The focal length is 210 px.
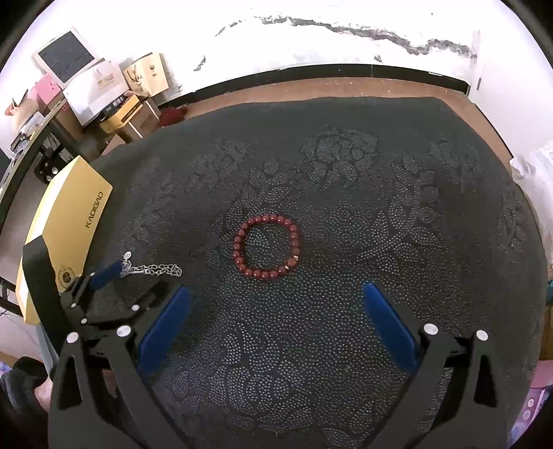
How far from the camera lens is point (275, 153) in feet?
0.825

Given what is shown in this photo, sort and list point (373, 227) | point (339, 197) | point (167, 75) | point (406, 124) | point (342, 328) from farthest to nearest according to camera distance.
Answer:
point (167, 75)
point (406, 124)
point (339, 197)
point (373, 227)
point (342, 328)

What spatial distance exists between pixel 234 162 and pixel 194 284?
0.157m

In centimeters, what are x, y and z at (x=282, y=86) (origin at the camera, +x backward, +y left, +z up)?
(-120.2, -3.4, 94.2)

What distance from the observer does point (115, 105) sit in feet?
2.950

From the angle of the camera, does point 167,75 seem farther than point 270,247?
Yes

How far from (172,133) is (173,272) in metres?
0.291

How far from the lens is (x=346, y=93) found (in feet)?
3.359

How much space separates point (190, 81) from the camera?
123.9 centimetres

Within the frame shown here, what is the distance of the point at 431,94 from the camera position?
908 mm

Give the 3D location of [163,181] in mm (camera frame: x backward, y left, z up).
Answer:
(-283, 172, 68)

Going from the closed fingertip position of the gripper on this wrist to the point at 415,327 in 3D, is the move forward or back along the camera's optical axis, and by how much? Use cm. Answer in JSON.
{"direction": "back", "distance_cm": 6.2}

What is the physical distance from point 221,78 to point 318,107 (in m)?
1.392

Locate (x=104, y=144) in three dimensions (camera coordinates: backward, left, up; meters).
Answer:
(-1.024, 1.203, 0.570)

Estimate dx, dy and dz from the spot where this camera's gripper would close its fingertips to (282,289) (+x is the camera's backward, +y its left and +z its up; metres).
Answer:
(-0.045, -0.003, -0.017)

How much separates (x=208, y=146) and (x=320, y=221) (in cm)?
20.9

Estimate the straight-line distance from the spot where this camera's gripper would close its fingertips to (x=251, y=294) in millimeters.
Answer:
59

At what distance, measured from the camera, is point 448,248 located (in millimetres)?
151

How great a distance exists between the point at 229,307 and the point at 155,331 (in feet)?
0.363

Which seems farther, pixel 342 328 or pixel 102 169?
pixel 102 169

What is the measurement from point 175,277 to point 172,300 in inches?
4.99

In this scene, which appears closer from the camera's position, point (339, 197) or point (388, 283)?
point (388, 283)

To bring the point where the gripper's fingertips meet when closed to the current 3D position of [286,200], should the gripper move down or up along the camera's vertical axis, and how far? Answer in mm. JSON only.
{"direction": "up", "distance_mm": 63}

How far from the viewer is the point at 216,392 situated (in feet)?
0.459

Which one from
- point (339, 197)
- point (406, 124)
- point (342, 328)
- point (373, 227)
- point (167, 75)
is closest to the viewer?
point (342, 328)

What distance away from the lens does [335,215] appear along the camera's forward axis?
0.195 m

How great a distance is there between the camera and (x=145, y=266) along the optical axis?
22.0 centimetres
